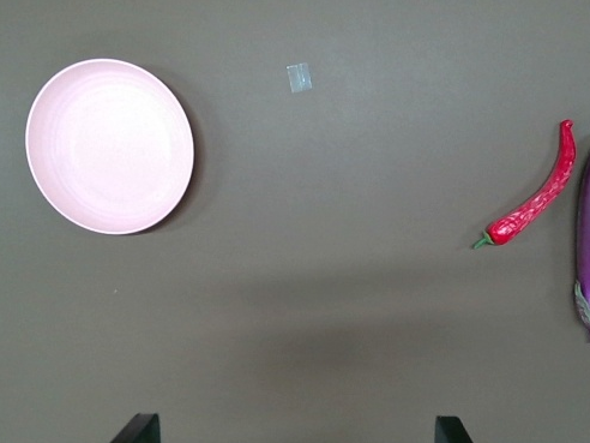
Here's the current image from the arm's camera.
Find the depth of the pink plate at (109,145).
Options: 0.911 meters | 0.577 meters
0.577 meters
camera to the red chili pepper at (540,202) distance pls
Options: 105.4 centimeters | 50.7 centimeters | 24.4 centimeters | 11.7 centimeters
50.7 centimeters
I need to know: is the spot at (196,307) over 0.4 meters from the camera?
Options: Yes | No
Yes
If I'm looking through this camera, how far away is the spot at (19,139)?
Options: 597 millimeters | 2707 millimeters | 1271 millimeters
597 millimeters
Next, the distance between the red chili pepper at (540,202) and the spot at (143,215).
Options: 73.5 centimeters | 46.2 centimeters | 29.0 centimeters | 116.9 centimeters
46.2 centimeters
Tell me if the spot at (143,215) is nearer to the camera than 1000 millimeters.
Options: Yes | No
Yes
